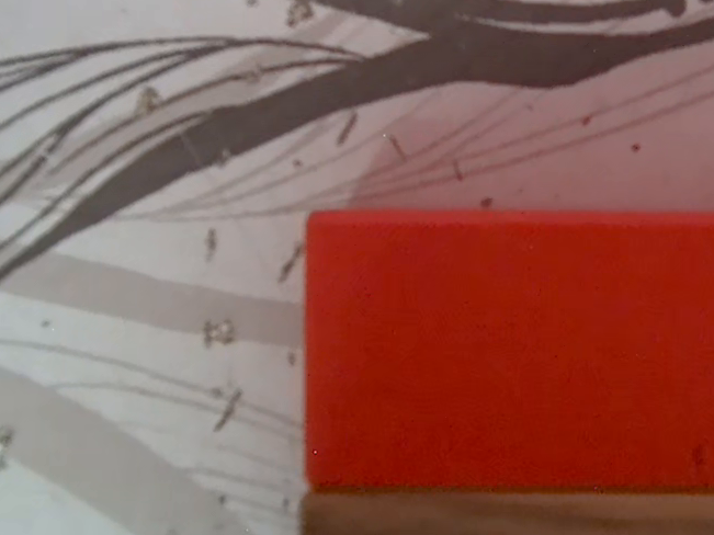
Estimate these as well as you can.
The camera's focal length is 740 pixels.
Operator: Checking: how far is pixel x=403, y=348 from my camera right now (cm)?
Robot: 8.7 cm
Operator: Please report the distance between the lens and pixel x=441, y=235. (in cm)
Robot: 8.4 cm
Operator: What's the z-distance of pixel x=9, y=67 from the camera (cm)?
Robot: 11.2 cm
